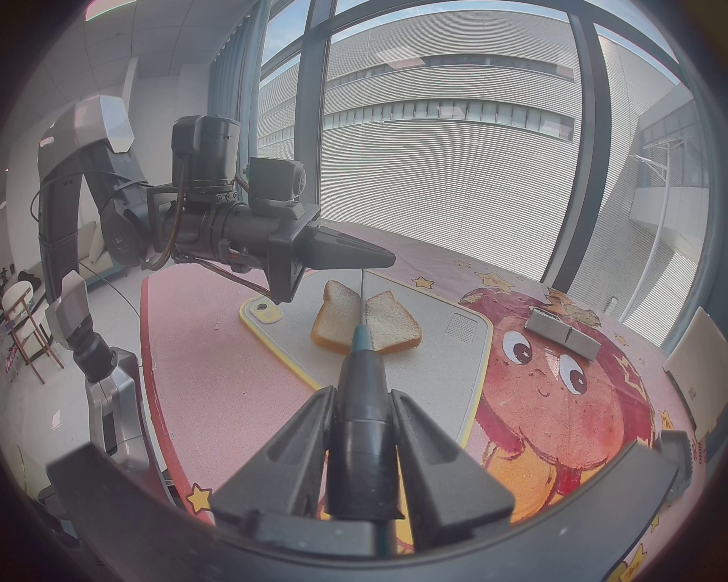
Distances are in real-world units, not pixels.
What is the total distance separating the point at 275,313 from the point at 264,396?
0.101m

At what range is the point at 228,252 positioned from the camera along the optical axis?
0.440 ft

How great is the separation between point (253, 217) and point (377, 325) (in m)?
0.141

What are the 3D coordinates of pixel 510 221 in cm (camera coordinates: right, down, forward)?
(52.1, -24.8, 57.2)

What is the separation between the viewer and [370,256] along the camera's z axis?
6.58 inches

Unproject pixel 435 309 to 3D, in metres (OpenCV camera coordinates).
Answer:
(0.093, 0.023, 0.244)

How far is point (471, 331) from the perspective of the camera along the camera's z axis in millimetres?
210

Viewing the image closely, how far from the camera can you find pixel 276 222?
13.6 cm

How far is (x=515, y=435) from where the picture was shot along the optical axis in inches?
4.27

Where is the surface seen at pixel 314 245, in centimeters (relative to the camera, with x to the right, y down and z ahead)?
(-3.9, -3.8, 15.8)

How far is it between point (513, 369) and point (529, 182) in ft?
2.230

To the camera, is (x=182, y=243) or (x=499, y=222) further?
(x=499, y=222)

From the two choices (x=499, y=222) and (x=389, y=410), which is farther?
(x=499, y=222)

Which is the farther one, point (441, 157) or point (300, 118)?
point (300, 118)

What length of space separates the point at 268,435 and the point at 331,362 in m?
0.075

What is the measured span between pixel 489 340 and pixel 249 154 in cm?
196.0

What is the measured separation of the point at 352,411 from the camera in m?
0.064

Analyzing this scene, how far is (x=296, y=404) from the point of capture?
0.425ft

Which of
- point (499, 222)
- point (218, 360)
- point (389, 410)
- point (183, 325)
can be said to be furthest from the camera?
point (499, 222)

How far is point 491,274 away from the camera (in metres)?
0.367

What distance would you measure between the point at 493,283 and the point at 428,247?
0.608 ft

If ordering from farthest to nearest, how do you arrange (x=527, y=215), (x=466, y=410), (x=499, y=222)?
1. (x=499, y=222)
2. (x=527, y=215)
3. (x=466, y=410)

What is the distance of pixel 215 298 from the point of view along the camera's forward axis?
0.755ft
